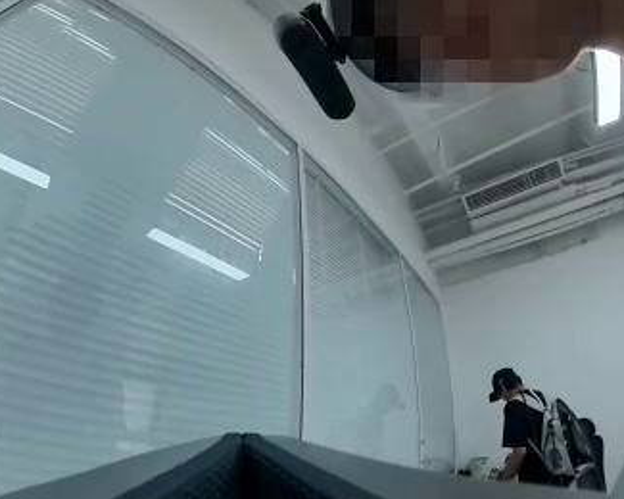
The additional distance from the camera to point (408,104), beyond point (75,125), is 1.715 meters.
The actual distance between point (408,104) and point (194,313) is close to 2.250 meters.
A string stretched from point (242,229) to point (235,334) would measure 0.285 meters.
